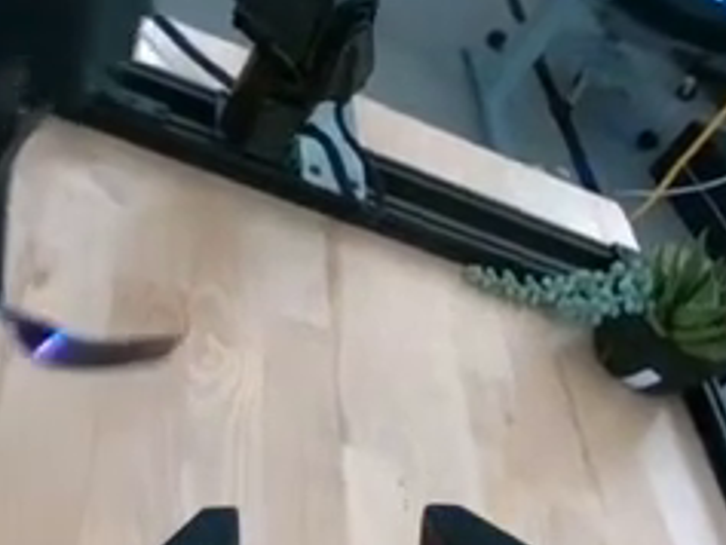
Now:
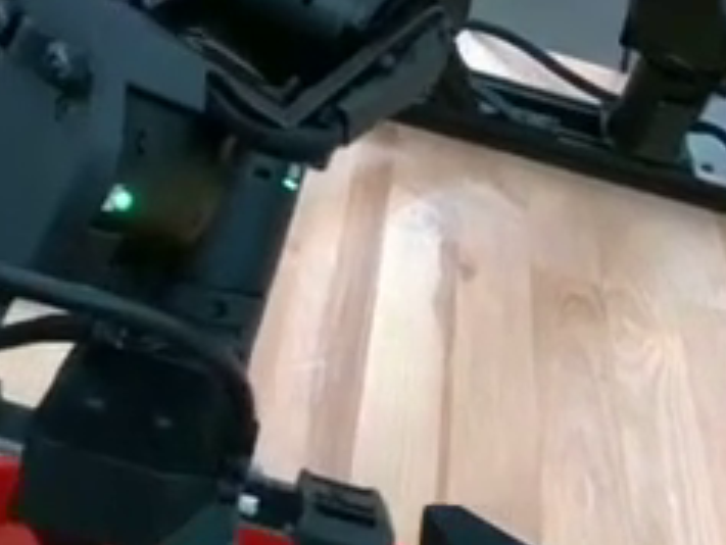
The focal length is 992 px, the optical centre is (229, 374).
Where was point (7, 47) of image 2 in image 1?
moved
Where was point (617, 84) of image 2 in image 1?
[235, 70]
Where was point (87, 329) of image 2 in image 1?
moved
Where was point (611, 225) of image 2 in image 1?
[212, 225]
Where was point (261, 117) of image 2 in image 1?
moved
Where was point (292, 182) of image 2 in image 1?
moved
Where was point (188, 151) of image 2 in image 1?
moved
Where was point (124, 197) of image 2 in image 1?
moved
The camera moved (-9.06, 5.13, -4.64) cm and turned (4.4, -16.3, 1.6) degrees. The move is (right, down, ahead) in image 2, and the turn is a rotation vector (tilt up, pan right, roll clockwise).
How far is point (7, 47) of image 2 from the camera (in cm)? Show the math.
Match in image 1: it moved, so can't triangulate
Depth ~ 24.8 cm
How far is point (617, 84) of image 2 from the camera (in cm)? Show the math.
Match in image 1: (235, 70)
Lens distortion: small
Without the rotation = (235, 70) rotated by (-4.4, 16.3, -1.6) degrees = (515, 137)
Disparity in x = 515 - 617 = -102 px
Pixels from centre = 515 - 229 = 286 px
Depth = (focal length * move right - pixels from centre * move ahead) / disparity = (992 * (-9.06) - 286 * (-4.64)) / (-102) = (-8987.52 - (-1327.04)) / (-102) = -7660.48 / (-102) = 75.1 cm
